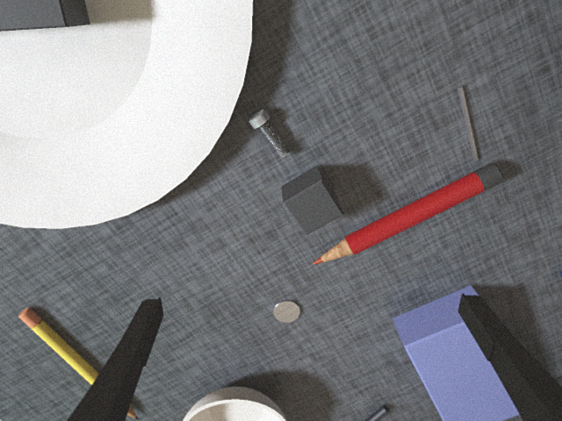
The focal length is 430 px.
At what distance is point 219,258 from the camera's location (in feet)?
0.95

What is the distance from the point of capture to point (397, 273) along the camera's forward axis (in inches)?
11.79

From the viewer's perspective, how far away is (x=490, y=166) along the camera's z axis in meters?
0.26

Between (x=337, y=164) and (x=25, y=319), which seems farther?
(x=25, y=319)

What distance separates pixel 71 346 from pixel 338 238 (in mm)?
213

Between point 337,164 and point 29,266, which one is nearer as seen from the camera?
point 337,164

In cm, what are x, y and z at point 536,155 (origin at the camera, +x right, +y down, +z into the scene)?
(15.9, -3.4, 26.5)

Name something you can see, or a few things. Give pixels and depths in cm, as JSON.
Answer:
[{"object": "bolt", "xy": [268, 131], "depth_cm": 24.3}, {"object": "pen", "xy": [61, 347], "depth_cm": 30.7}, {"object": "plate", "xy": [115, 106], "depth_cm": 23.8}, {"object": "block", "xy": [311, 200], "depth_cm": 24.4}, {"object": "coin", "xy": [286, 310], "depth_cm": 30.7}, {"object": "marker", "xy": [416, 212], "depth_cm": 26.5}]

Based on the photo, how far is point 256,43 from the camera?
231 mm

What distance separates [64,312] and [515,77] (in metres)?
0.33

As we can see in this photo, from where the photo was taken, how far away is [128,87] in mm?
234

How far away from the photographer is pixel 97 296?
11.72 inches

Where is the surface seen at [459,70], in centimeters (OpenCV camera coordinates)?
(10.1, -7.9, 24.1)

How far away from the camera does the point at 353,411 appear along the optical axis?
0.36 metres

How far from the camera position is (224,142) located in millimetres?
254

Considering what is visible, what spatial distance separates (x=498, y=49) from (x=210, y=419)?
13.20 inches

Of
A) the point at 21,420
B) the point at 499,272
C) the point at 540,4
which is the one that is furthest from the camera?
the point at 21,420

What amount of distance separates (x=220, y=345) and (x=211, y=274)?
0.06 meters
